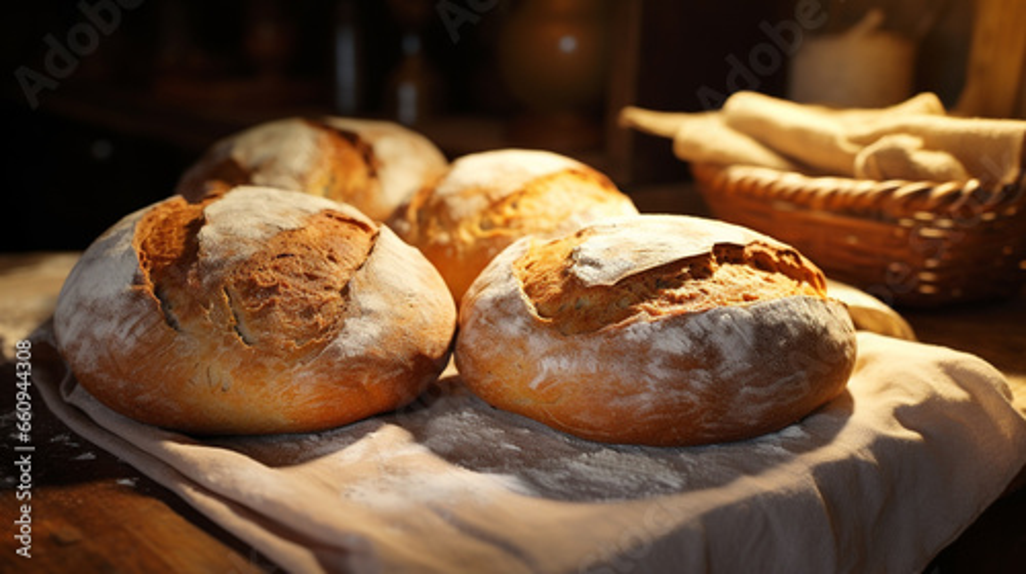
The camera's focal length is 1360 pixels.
In the actual world, the round bread loaf at x=251, y=314 is how far from point x=278, y=404?
[a] 4.8 centimetres
[b] 2.4 centimetres
[a] 4.8 centimetres
how far away is the round bread loaf at x=251, y=314 from the camera in this shot
[a] 16.8 centimetres
[b] 8.3 centimetres
[c] 33.8 centimetres
[d] 68.2 centimetres
[d] 68.2 centimetres
Checking: how far is point x=278, y=404 from my camera right now?
[a] 30.5 centimetres
[b] 147.8 centimetres
[c] 67.2 centimetres
[c] 67.2 centimetres
Camera-to-point x=918, y=480 range?
[a] 215.6 centimetres
[b] 120.6 centimetres
[c] 37.7 centimetres
[d] 67.4 centimetres
[d] 67.4 centimetres
Any idea how far point x=159, y=417 is from point x=918, y=480?
[a] 76.8 centimetres
[b] 37.9 centimetres
[b] 37.9 centimetres
How far from the camera would you say point x=159, y=417 is?
[a] 137.6 centimetres
[b] 68.2 centimetres
[b] 68.2 centimetres
Distance of point x=713, y=351 from the lens?
[a] 130.5 centimetres
[b] 33.0 centimetres
[c] 16.6 centimetres
[d] 65.6 centimetres
[d] 65.6 centimetres
